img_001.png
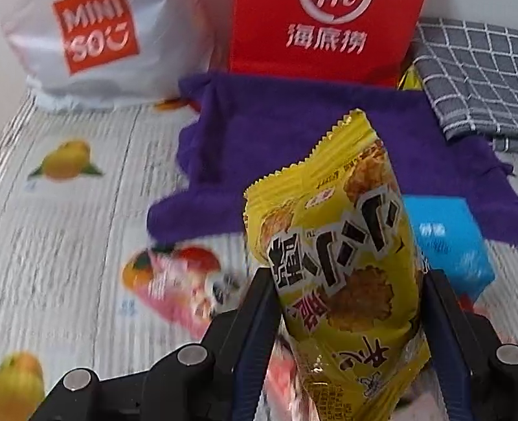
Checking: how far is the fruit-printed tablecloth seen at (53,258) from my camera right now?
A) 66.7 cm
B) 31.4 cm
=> B)
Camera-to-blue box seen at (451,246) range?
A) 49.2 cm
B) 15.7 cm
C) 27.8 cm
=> C)
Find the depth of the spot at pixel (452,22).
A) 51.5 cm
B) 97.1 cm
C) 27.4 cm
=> A)
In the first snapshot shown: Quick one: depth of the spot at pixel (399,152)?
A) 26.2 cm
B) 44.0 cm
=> B)
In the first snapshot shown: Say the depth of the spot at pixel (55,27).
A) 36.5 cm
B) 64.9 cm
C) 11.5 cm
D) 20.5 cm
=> A)
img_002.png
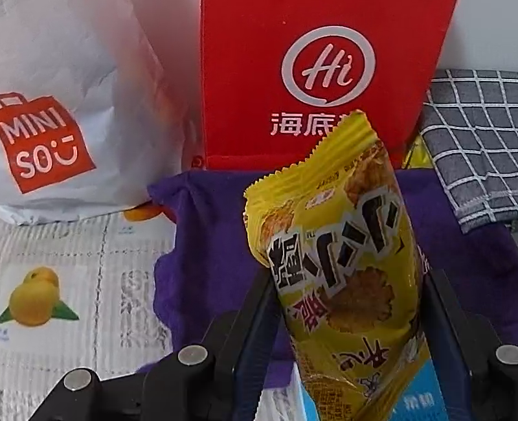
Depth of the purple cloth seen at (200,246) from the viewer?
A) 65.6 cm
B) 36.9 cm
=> B)
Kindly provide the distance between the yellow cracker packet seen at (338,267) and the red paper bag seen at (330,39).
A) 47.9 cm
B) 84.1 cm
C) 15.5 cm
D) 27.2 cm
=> D)
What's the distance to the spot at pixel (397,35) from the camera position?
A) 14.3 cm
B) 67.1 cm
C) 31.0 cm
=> C)
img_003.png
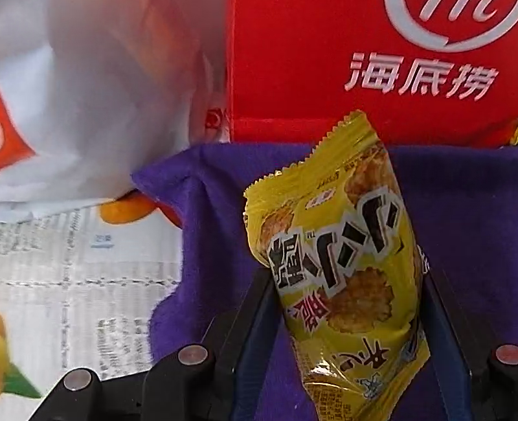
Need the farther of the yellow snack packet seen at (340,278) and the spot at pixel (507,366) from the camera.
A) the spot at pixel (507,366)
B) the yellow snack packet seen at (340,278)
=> B)
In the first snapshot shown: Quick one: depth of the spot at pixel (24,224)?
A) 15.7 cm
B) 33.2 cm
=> B)
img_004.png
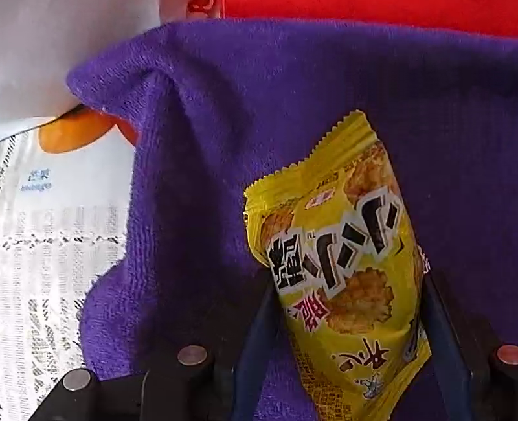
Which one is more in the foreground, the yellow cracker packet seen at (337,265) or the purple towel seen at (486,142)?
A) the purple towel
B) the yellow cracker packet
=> B)
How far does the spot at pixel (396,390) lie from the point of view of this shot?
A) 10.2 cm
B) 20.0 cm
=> A)
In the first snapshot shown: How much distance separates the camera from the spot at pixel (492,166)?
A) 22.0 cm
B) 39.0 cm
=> B)
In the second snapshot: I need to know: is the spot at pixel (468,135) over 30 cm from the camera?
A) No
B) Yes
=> B)
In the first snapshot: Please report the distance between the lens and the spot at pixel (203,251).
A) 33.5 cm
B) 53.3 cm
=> A)
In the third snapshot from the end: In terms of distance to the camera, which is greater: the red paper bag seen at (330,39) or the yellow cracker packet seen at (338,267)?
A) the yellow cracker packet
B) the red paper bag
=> B)
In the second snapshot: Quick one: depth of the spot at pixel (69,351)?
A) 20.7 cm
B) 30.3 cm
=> B)
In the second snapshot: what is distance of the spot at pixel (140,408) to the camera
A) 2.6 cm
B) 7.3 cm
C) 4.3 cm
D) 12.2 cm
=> B)
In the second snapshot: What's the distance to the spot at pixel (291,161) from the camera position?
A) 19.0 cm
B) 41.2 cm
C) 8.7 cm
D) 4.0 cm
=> B)
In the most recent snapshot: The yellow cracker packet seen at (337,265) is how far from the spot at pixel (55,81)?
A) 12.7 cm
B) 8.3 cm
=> A)
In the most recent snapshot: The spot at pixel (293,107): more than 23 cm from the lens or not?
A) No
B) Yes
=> A)
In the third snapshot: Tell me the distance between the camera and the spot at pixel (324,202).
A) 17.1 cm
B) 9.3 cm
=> B)
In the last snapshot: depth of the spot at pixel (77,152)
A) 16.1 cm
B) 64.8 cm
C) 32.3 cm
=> A)
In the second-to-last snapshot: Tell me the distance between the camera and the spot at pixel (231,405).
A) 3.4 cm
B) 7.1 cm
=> B)
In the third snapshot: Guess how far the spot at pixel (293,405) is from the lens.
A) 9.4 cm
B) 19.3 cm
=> B)
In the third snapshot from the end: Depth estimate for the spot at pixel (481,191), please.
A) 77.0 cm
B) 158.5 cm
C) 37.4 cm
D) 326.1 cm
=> C)
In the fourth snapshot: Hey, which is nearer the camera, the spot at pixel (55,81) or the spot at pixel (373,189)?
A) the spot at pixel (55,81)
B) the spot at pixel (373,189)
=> B)
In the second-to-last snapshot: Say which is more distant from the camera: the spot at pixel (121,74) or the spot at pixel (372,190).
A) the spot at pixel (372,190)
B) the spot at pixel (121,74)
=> B)
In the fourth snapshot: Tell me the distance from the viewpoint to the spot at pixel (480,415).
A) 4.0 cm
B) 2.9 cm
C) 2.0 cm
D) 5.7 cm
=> D)
